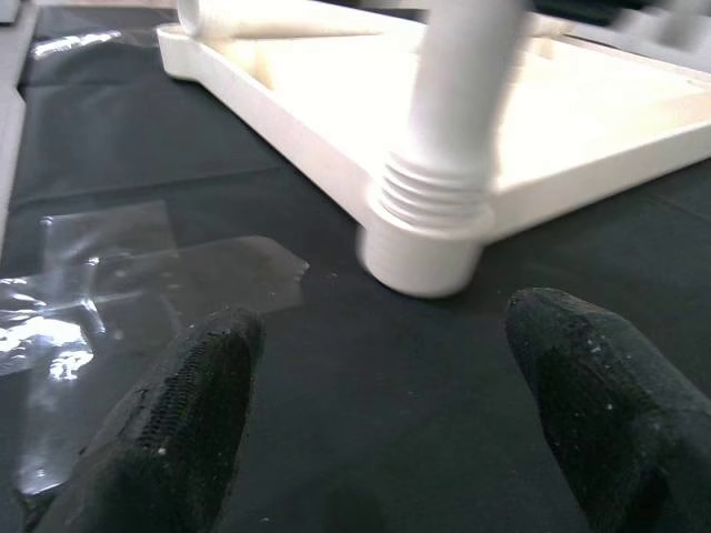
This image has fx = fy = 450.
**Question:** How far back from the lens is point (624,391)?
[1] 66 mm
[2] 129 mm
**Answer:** 1

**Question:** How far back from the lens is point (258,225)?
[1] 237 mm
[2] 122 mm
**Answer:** 1

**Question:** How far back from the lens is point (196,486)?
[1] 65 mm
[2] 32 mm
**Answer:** 1

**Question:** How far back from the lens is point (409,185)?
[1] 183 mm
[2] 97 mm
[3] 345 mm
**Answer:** 1

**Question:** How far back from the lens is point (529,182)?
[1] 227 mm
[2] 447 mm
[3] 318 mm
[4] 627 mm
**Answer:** 1

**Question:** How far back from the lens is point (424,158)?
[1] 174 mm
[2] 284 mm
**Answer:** 1

